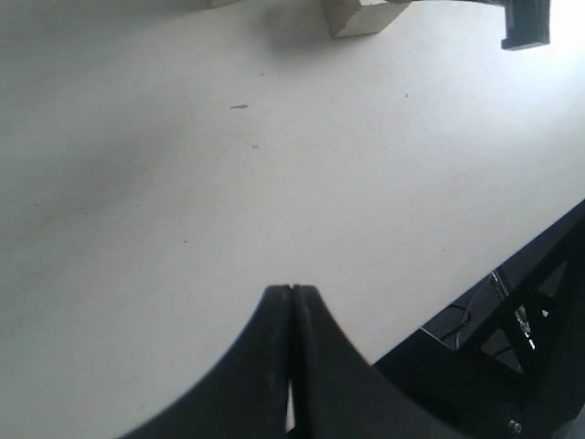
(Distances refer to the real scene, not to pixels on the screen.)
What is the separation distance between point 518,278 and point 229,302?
0.361 meters

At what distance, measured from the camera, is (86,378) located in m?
0.273

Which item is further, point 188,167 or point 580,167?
point 580,167

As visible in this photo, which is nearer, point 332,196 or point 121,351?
point 121,351

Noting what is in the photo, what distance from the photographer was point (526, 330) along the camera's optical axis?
1.645ft

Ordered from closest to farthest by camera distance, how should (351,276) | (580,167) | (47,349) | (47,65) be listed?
(47,349)
(47,65)
(351,276)
(580,167)

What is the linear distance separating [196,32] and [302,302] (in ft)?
0.928

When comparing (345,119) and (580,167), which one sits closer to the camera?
(345,119)

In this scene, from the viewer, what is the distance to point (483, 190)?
1.305ft

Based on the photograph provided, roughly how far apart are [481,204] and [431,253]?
0.069m

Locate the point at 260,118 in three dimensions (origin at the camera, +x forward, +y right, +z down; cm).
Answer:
(33.9, -2.3, -6.1)

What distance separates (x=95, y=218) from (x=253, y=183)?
0.354 feet

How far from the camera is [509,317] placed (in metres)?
0.519

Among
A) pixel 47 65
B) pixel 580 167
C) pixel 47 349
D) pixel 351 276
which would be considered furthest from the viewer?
pixel 580 167

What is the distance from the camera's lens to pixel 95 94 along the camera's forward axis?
30.3 centimetres

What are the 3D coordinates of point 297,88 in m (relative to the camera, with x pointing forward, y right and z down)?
(0.354, 0.005, -0.087)

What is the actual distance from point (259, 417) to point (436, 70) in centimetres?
39.4

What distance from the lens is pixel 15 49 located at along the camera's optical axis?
291 mm

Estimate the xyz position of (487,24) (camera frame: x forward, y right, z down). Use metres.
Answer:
(0.433, 0.188, -0.167)

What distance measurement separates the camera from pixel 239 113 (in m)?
0.334

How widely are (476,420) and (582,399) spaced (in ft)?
0.299

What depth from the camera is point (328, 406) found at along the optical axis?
6.6cm

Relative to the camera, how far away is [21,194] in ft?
0.913
